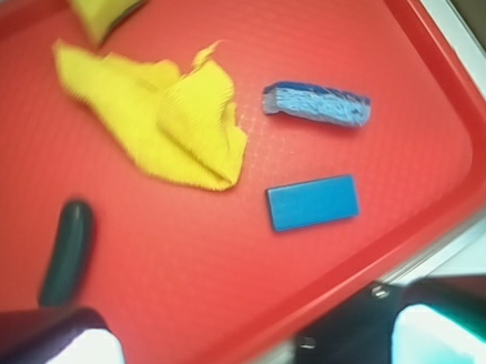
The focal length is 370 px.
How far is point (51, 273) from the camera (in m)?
0.224
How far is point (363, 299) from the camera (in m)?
0.240
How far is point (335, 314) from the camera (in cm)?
23.8
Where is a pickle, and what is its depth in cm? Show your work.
Pixel: (68, 251)
Edge pixels: (53, 251), (88, 260)
Size in pixels = √((88 − 53)² + (260 − 251)²) = 36 px
Real size ≈ 2.2 cm
Depth = focal length × real size / size in pixels = 370 × 2.2 / 36 = 22.6 cm
